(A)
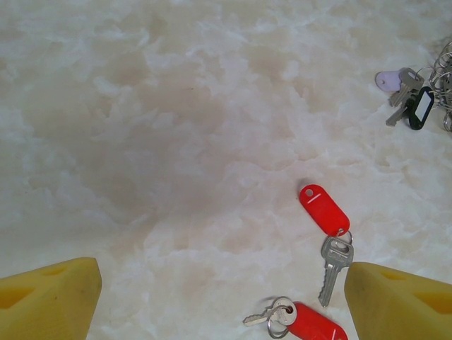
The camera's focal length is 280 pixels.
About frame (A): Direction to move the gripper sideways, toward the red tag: right.
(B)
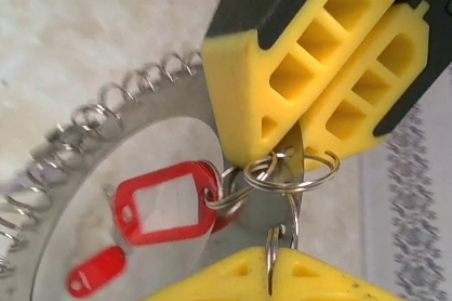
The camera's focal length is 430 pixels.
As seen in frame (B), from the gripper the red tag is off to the left.
